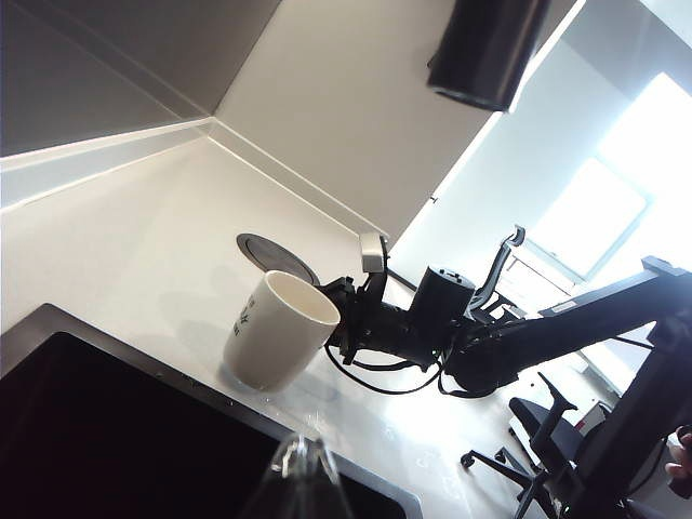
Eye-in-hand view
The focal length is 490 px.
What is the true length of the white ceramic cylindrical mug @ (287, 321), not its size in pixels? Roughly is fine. Judging from the image, the white ceramic cylindrical mug @ (287, 321) is about 5 inches long.
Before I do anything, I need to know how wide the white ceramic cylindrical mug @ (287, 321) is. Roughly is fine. Edge to edge, the white ceramic cylindrical mug @ (287, 321) spans 3 inches.
